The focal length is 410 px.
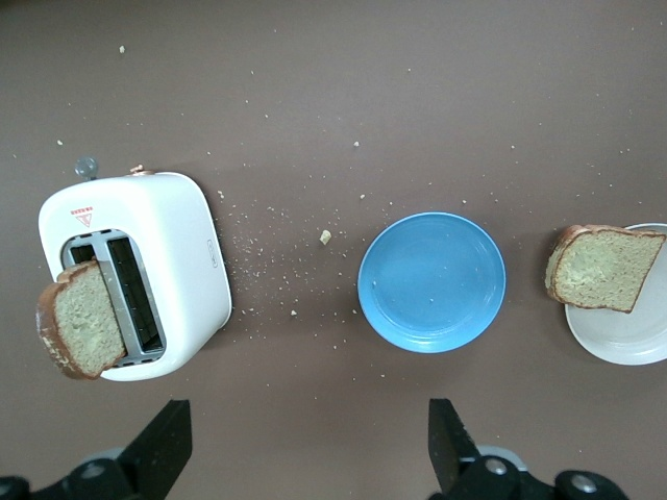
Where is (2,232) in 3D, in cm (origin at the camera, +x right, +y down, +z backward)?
(-48.8, -3.2, -58.4)

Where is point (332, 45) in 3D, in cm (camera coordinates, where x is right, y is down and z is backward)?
(-0.5, -26.4, -50.6)

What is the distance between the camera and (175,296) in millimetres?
426

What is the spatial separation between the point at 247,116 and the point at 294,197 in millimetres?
122

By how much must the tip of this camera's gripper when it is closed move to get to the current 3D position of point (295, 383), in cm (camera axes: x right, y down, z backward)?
(-5.2, 13.3, -44.6)

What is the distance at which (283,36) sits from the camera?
507mm

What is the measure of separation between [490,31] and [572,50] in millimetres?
104

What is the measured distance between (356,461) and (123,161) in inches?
22.26

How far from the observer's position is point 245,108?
52.9 centimetres

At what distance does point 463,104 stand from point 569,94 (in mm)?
132

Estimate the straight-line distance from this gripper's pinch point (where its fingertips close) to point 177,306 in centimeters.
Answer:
30.8

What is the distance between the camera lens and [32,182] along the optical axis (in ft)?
1.857

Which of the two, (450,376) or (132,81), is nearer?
(132,81)

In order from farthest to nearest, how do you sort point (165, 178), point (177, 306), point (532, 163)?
point (532, 163) > point (165, 178) > point (177, 306)

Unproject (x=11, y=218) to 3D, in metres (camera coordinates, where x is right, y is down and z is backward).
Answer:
(-0.470, -0.053, -0.579)

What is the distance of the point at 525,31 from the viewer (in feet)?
1.608

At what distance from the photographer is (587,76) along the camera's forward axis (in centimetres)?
49.7

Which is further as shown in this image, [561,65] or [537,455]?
[537,455]

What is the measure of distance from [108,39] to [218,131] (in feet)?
0.595

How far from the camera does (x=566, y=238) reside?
0.491 metres

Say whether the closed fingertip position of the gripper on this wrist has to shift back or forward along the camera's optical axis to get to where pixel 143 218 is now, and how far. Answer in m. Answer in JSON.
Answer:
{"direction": "forward", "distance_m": 0.242}

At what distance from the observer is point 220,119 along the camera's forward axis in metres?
0.533

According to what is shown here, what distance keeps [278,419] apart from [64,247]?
0.388 metres

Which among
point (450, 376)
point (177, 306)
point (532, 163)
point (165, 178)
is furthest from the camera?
point (450, 376)

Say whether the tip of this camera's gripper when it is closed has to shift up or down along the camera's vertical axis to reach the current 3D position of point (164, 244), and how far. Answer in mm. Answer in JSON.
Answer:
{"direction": "up", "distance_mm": 73}

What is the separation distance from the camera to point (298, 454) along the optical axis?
637 mm

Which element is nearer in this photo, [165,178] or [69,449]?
[165,178]
